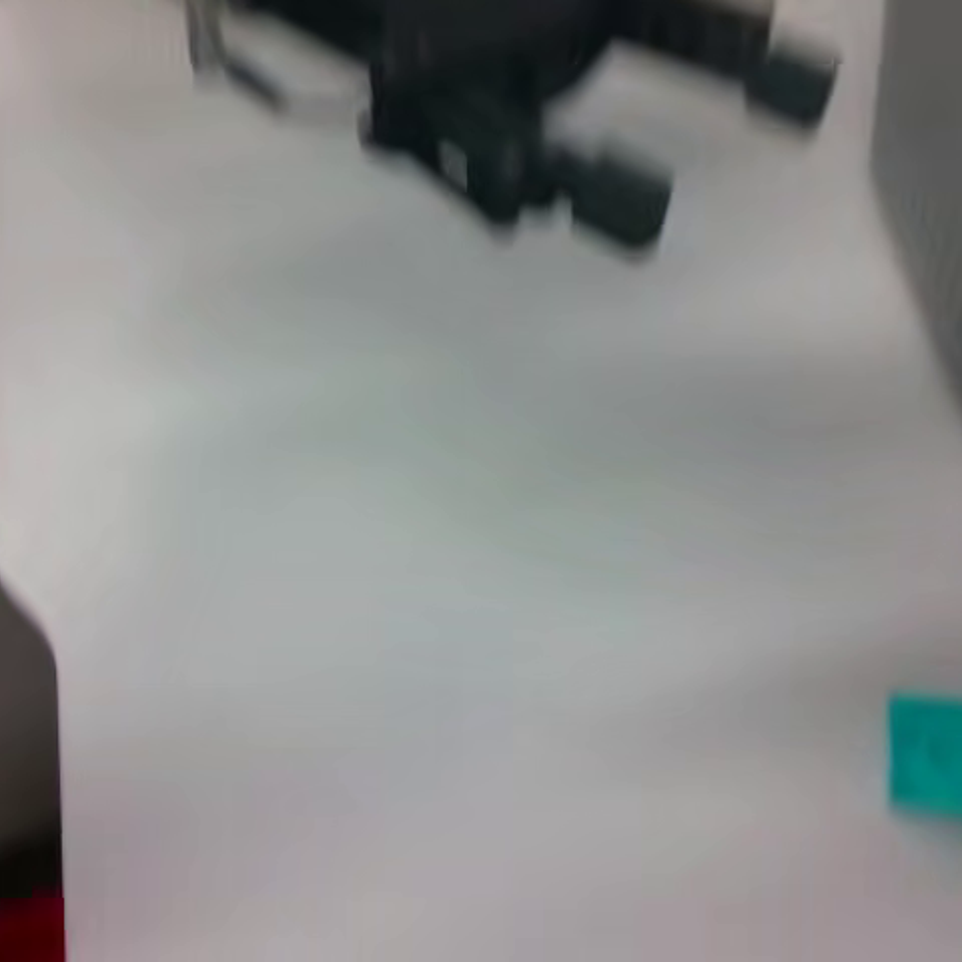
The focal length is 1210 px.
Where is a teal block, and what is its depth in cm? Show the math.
Position in the image: (950, 754)
Edges: (952, 698), (952, 818)
Size in pixels = 818 − 698 = 120 px
Physical size ≈ 3.3 cm
Depth = focal length × physical size ÷ size in pixels = 1210 × 3.3 ÷ 120 = 33.3 cm
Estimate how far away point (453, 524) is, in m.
0.42
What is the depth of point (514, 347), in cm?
45.9
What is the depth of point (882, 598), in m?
0.37
